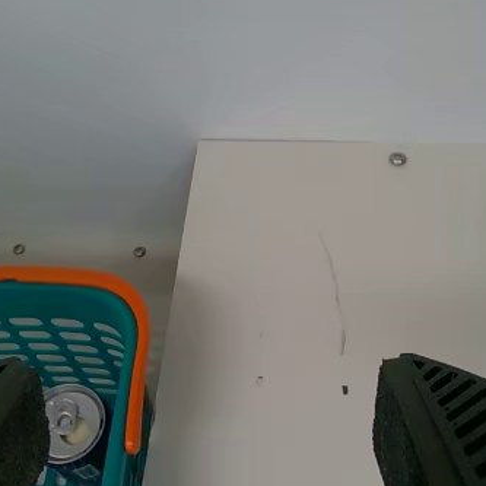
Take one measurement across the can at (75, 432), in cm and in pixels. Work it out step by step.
Actual size ≈ 6.7 cm
Edges: (75, 386), (75, 482)
Apparent size = 482 − 386 = 96 px
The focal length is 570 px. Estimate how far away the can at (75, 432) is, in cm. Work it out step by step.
Distance from the camera = focal length × actual size / apparent size = 570 × 6.7 / 96 = 39.8 cm
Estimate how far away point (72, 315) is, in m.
0.414
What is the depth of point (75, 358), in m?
0.467
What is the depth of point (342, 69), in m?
0.417
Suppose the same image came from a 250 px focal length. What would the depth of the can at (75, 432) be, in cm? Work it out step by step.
Distance from the camera = focal length × actual size / apparent size = 250 × 6.7 / 96 = 17.4 cm
